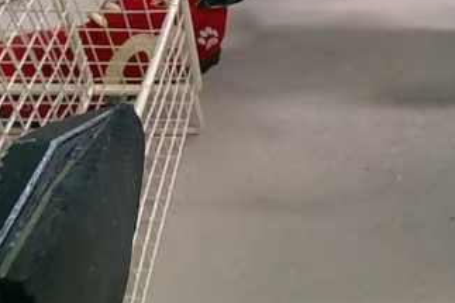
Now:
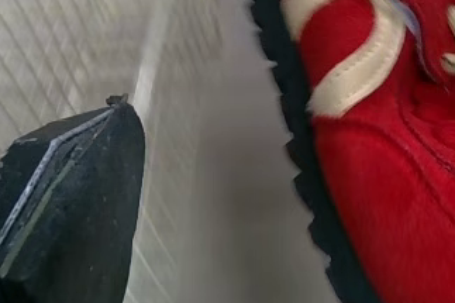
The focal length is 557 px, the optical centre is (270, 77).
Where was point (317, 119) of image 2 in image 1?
moved
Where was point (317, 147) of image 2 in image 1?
moved
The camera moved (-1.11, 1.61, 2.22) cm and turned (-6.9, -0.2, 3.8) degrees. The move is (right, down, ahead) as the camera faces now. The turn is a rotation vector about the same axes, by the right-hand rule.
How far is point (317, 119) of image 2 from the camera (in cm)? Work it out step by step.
Same point in image 1: it moved, so can't triangulate
Depth ≈ 13.7 cm
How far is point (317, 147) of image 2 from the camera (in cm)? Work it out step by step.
Same point in image 1: it moved, so can't triangulate
Depth ≈ 13.6 cm
